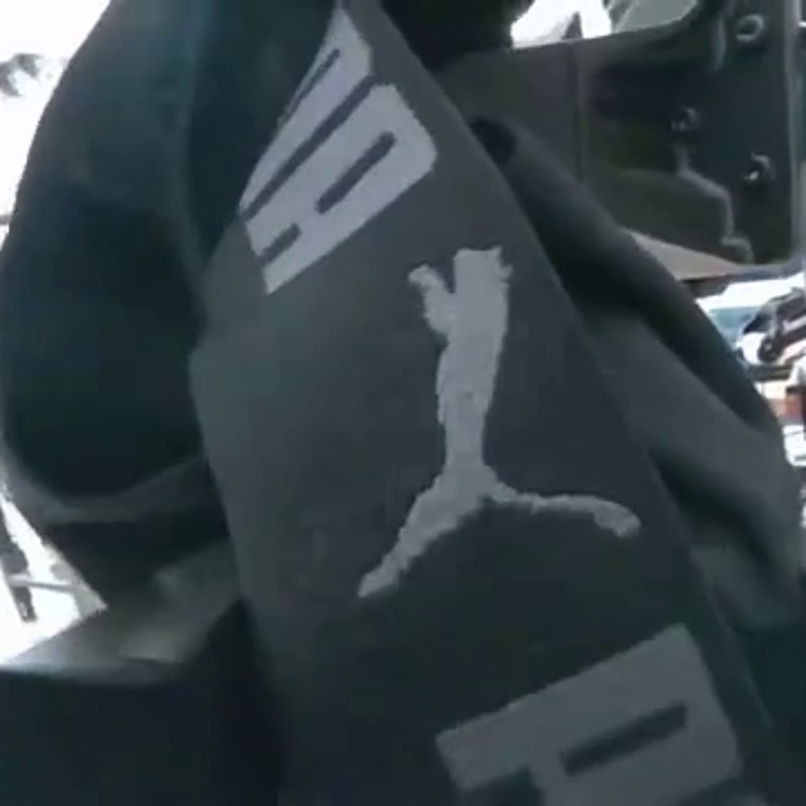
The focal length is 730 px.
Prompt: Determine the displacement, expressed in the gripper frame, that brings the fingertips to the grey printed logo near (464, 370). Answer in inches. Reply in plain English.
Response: Seen from the gripper's frame, the fingertips reach the grey printed logo near (464, 370) by moving 0.4 inches to the left, 1.4 inches up and 1.1 inches back.

